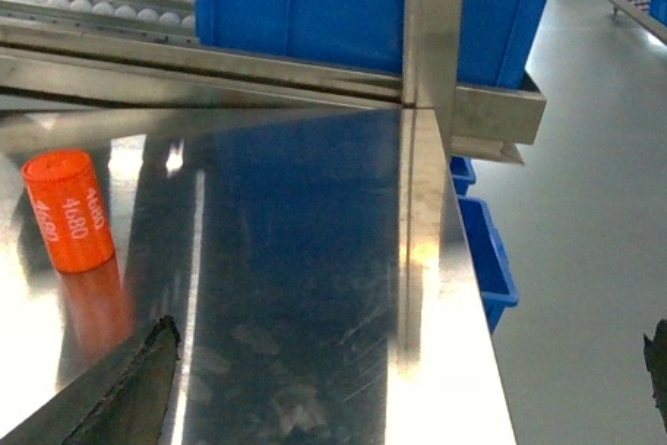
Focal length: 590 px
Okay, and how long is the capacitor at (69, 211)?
close to 9.4 cm

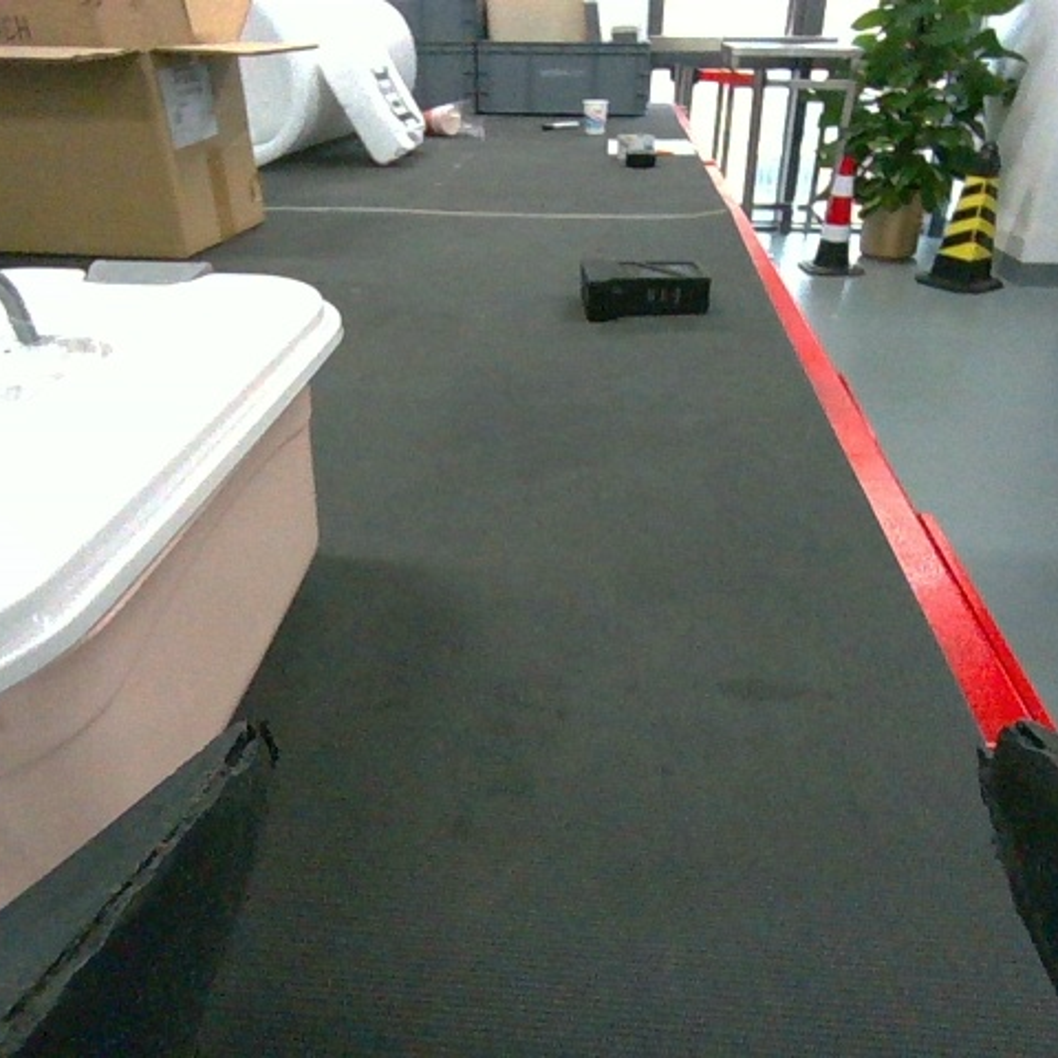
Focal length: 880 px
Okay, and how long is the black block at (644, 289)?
close to 14.7 cm

